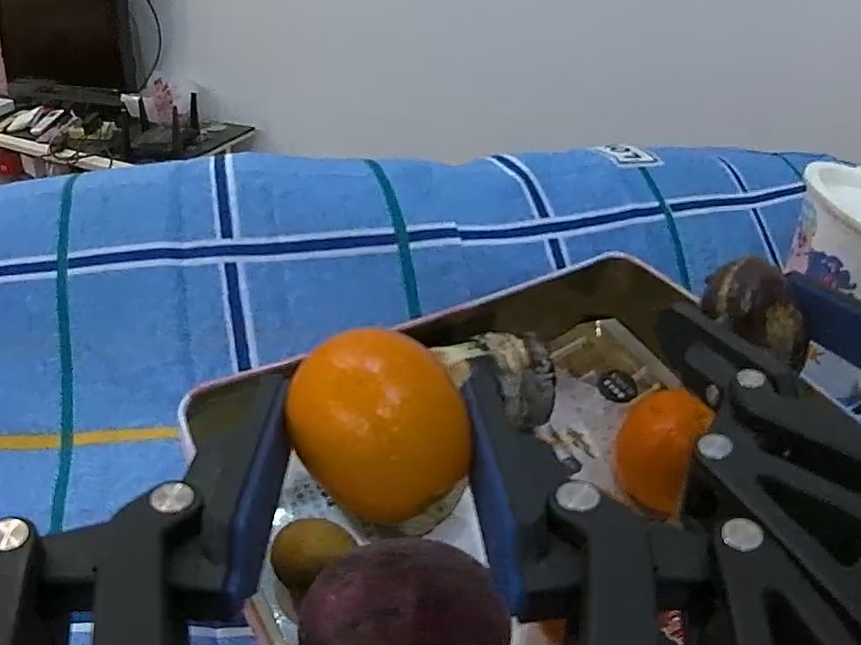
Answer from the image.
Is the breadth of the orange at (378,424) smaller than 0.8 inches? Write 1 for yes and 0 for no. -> 0
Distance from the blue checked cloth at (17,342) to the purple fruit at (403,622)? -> 7.9 inches.
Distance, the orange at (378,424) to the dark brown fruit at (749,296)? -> 4.4 inches.
